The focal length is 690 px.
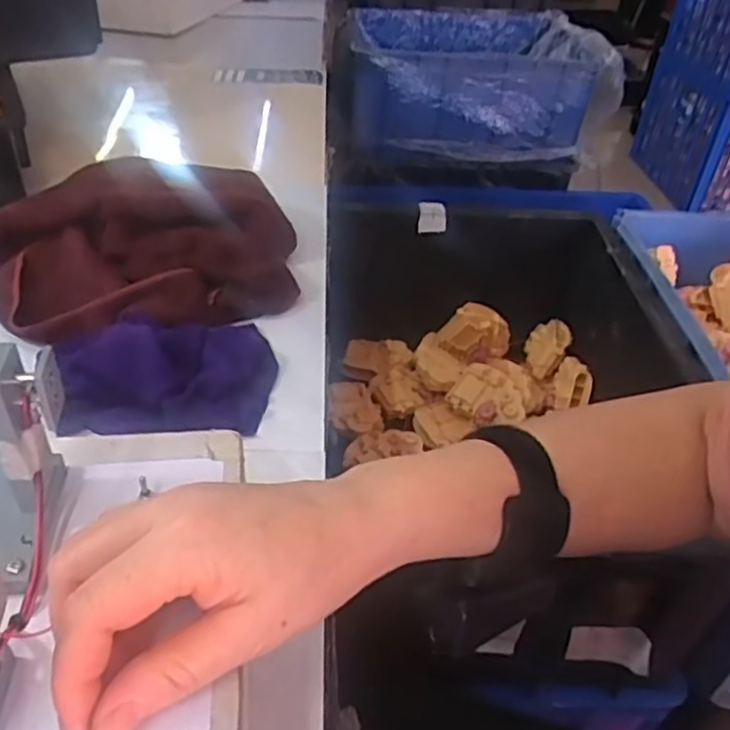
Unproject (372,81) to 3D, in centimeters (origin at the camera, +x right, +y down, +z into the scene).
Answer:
(1.2, -61.1, 148.6)

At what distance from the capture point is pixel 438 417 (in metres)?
0.878

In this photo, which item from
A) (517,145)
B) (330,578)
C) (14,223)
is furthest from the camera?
(517,145)

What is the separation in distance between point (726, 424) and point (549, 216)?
0.609 meters

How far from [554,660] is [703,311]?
45.4 cm

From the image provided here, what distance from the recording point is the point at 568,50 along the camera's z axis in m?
1.593

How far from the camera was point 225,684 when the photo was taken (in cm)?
24.8

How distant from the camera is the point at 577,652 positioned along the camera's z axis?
0.601 meters

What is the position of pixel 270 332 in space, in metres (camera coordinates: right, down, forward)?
(-0.076, -0.026, 0.537)

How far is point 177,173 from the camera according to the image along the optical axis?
2.006 feet

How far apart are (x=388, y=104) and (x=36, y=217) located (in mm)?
1077

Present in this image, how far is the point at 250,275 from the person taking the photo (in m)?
0.547

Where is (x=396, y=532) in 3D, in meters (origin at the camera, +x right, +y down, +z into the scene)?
(0.012, 0.067, 0.273)

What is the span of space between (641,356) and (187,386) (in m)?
0.596

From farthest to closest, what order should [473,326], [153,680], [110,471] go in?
1. [473,326]
2. [110,471]
3. [153,680]

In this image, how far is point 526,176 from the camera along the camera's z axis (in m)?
1.647

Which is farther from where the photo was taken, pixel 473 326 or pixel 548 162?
pixel 548 162

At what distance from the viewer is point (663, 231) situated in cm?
91.9

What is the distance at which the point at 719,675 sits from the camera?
64.1cm

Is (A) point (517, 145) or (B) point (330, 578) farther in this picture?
(A) point (517, 145)

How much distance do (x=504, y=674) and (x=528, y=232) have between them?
548mm

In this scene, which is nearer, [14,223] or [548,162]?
[14,223]

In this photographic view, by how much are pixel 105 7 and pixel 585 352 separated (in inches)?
40.01
